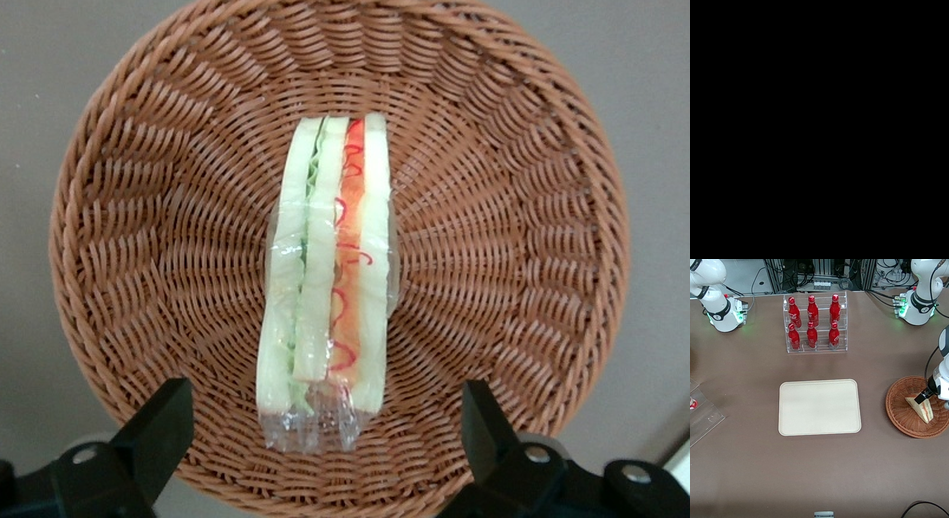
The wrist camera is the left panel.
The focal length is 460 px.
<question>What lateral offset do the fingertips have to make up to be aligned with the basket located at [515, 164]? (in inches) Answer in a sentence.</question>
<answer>Seen from the wrist camera, the basket located at [515, 164] is offset from the fingertips by 3.8 inches to the right.</answer>
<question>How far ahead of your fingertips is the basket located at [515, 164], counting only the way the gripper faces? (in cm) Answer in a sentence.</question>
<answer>Projected onto the approach axis, the distance from the fingertips to the basket located at [515, 164] comes to 10.7 centimeters.</answer>
